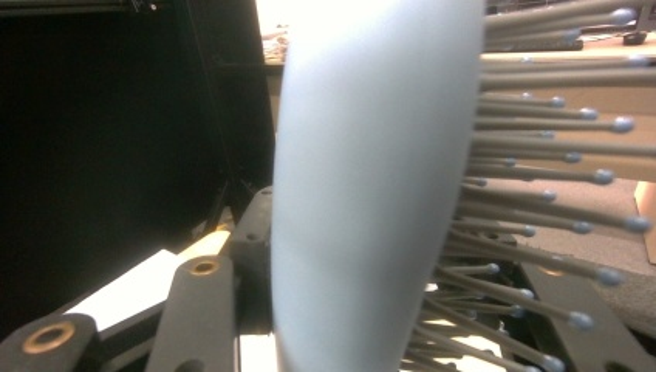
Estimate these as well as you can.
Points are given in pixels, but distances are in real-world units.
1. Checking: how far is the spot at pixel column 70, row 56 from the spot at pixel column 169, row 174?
19.5 inches
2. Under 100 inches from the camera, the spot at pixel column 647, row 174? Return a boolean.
True
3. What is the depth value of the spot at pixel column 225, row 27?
48.5 inches
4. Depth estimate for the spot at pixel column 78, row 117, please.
40.6 inches
